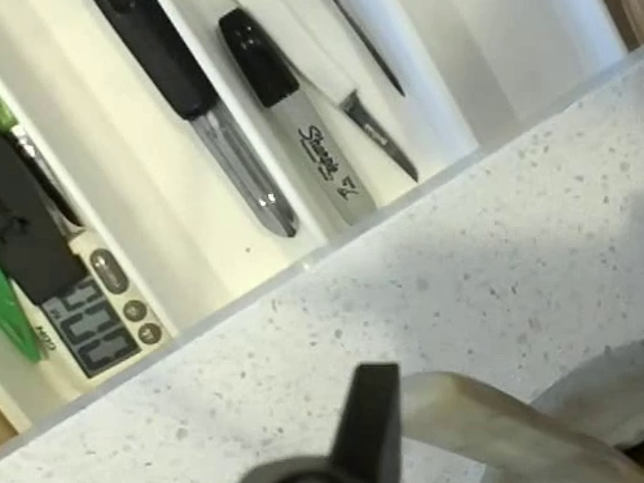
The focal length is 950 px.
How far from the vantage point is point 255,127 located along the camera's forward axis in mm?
512

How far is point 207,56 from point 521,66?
0.171 m

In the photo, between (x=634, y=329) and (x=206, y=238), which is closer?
(x=634, y=329)

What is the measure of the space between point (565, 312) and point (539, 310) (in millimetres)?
12

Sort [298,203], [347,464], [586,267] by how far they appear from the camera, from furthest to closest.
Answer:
1. [298,203]
2. [586,267]
3. [347,464]

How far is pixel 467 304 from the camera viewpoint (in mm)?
401

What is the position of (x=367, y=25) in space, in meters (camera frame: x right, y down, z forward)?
(0.026, -0.116, 0.522)

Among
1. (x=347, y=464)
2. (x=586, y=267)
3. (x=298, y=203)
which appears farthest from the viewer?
(x=298, y=203)

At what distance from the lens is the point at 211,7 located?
0.529 metres

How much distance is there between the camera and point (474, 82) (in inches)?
21.01

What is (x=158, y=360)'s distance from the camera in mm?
410

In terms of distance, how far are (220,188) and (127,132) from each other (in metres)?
0.057

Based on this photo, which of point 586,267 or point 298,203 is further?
point 298,203

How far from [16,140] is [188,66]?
10.0cm

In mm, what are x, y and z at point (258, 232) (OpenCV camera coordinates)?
(-34, -5, 551)

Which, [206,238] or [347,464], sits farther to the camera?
[206,238]

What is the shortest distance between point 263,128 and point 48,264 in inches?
5.32

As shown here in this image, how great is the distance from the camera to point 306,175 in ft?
1.747

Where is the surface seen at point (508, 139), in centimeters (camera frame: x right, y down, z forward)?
(7.9, -4.3, 39.8)

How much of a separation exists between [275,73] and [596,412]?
266mm

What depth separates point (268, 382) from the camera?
1.333 feet

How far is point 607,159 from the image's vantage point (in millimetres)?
391

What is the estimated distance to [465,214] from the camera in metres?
0.395
